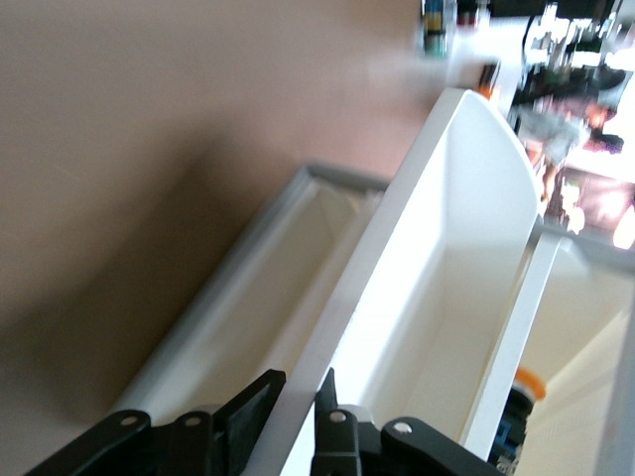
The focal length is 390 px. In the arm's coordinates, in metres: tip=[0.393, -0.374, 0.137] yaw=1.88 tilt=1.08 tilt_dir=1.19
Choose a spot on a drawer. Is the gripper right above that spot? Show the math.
Drawer: at (437, 279)
Spot straight below the gripper: (101, 260)
Gap right in the picture: about 0.163 m
Gap up in the picture: about -0.062 m
Picture right, in the arm's axes = (cos(yaw), sin(yaw)) = (cos(1.88), sin(1.88)) = (-0.304, 0.953)
Picture up, in the arm's axes = (-sin(yaw), cos(yaw)) = (-0.953, -0.304)
Move = gap right * picture right + gap up * picture up = 0.163 * (-0.304, 0.953) + (-0.062) * (-0.953, -0.304) = (0.010, 0.174) m
Target = tip + move = (0.393, -0.374) + (0.010, 0.174) = (0.403, -0.200) m
Length of the move = sqrt(0.010^2 + 0.174^2) = 0.174 m
Lined up (within 0.02 m)? 0.174 >= 0.02, so no
